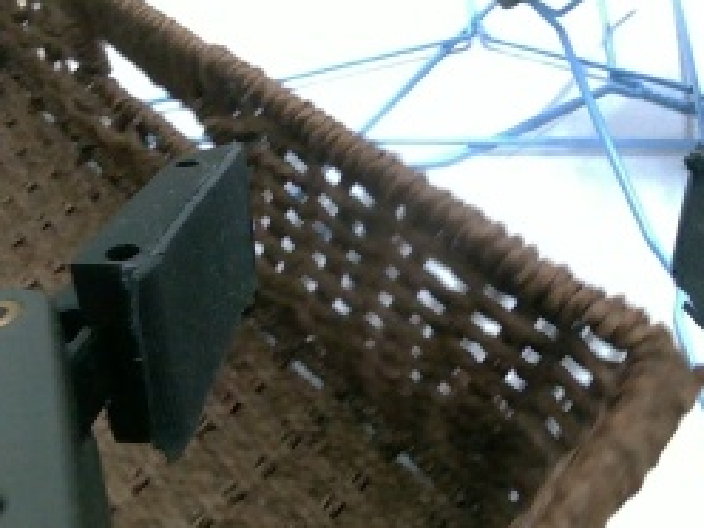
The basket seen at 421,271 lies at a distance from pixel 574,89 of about 253 millimetres.
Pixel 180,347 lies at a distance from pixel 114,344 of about 8 millimetres.
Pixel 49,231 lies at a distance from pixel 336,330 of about 154 millimetres.
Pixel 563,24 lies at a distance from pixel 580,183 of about 154 millimetres.
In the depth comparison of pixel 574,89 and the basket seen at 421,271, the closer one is the basket seen at 421,271.
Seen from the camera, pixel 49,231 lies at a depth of 278 millimetres.
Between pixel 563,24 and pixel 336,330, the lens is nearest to pixel 336,330.
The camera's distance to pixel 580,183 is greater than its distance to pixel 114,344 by 217 millimetres.
